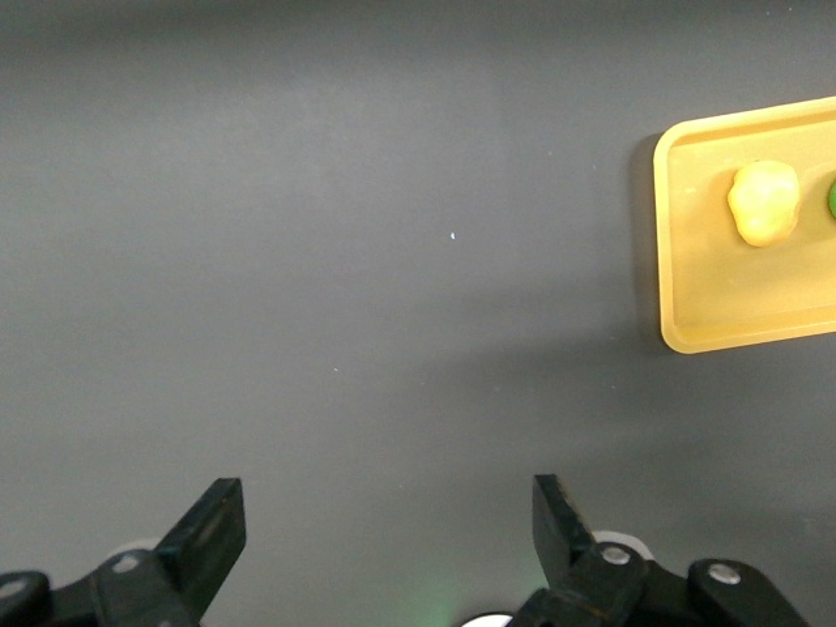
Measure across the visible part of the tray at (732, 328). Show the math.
Real size ≈ 26.5 cm
Opposite edges: (743, 112), (753, 343)
Size in pixels = sqrt((753 - 743)^2 + (343 - 112)^2) = 231 px
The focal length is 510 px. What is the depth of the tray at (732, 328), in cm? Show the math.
Depth = focal length * real size / size in pixels = 510 * 26.5 / 231 = 58.5 cm
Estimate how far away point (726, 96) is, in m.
0.56
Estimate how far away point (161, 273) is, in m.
0.60
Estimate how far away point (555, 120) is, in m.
0.56
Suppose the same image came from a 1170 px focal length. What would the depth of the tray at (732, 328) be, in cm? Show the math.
Depth = focal length * real size / size in pixels = 1170 * 26.5 / 231 = 134.2 cm
